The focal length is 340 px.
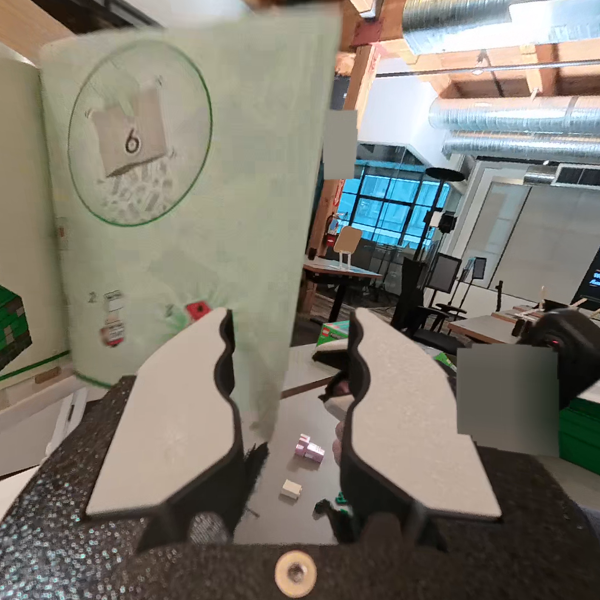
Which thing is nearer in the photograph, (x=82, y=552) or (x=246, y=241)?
(x=82, y=552)

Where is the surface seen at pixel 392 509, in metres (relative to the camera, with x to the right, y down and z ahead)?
(0.018, 0.041, 0.063)

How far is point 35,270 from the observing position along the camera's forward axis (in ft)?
0.65

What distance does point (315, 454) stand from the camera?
1.454 feet

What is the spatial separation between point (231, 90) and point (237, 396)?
13.2cm

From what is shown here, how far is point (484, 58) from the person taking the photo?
4452mm

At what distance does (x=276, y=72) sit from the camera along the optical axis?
14.8cm

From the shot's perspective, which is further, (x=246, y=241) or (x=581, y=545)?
(x=246, y=241)

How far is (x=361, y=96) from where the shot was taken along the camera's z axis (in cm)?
390.6

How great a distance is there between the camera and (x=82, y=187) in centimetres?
19.4

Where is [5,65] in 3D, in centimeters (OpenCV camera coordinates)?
(-15.6, -12.2, 19.2)

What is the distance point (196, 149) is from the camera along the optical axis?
16.4 cm

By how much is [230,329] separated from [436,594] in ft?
0.30

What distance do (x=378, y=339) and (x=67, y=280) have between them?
0.639 ft

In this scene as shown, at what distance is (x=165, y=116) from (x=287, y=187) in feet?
0.24

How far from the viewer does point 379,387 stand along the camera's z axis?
87 mm

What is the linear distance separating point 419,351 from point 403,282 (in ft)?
8.38

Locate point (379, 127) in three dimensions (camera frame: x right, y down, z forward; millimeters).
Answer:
(1115, -2377, 5148)

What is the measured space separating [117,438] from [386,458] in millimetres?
58

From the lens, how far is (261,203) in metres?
0.15
